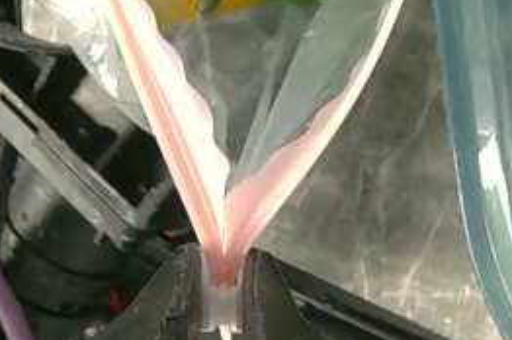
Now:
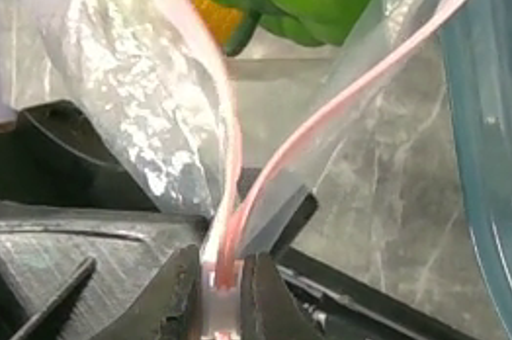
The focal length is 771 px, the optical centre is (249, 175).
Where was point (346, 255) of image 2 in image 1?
[330, 264]
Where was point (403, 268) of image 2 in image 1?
[386, 276]
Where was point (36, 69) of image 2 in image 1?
hidden
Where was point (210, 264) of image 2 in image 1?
moved
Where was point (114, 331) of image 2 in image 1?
on the gripper
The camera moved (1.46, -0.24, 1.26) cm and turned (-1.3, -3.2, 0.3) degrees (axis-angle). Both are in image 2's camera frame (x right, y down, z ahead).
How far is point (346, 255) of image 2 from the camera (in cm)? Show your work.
Same point in image 1: (330, 264)
Lens distortion: small
Without the rotation = (330, 264) rotated by (1.3, 3.2, -0.3) degrees = (374, 246)
Parallax in x = 374 - 346 = 28 px
Pixels from centre = 374 - 249 = 125 px
Depth = (focal length * move right - pixels from centre * move ahead) / parallax = (771 * 1.46 - 125 * 1.26) / 28 = (1125.66 - 157.5) / 28 = 968.16 / 28 = 34.6 cm
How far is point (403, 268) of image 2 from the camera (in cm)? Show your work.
Same point in image 1: (386, 276)
Lens distortion: small
Without the rotation = (386, 276) rotated by (1.3, 3.2, -0.3) degrees = (431, 258)
Parallax in x = 431 - 403 = 28 px
Pixels from centre = 431 - 249 = 182 px
Depth = (focal length * move right - pixels from centre * move ahead) / parallax = (771 * 1.46 - 182 * 1.26) / 28 = (1125.66 - 229.32) / 28 = 896.34 / 28 = 32.0 cm
